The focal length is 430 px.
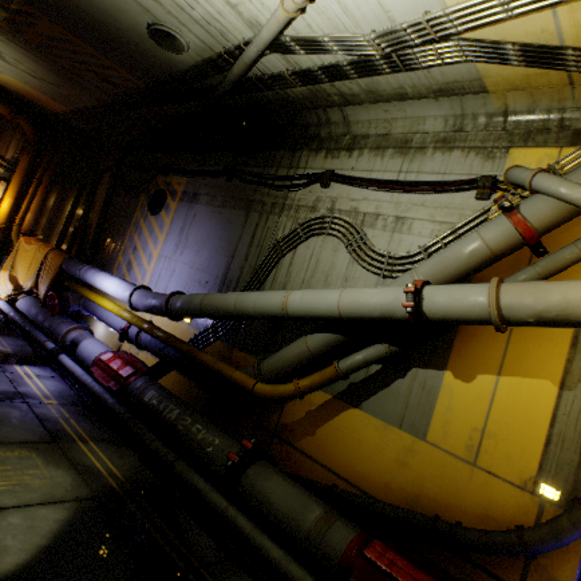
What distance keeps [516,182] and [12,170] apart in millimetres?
16585

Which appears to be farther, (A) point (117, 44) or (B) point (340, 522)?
(A) point (117, 44)

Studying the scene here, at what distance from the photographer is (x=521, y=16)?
4.88 meters

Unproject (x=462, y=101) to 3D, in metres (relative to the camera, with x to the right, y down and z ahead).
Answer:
(2.75, -3.07, 6.82)

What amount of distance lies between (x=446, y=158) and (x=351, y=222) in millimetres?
1898

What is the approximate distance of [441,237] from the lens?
22.2 feet

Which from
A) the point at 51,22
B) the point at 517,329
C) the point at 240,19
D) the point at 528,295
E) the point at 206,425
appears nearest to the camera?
the point at 528,295

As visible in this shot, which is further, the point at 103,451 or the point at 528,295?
the point at 103,451

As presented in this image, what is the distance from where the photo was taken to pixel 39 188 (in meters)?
14.9

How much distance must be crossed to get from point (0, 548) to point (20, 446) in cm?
216

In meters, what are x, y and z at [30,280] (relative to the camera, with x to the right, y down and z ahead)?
(-8.40, -0.36, 13.29)

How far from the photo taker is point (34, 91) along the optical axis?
1334 centimetres

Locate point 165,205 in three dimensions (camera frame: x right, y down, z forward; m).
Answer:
(-3.62, -2.48, 11.93)

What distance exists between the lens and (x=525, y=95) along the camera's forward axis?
20.5 ft

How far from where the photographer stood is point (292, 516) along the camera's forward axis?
589 centimetres

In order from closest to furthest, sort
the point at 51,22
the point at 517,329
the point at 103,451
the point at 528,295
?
1. the point at 528,295
2. the point at 517,329
3. the point at 103,451
4. the point at 51,22

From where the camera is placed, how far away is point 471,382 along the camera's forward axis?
6.16 m

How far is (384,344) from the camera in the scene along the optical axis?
639cm

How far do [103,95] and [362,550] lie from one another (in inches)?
489

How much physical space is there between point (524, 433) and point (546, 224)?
2592mm

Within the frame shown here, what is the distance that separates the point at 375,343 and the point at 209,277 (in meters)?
4.50

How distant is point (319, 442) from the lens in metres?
7.33
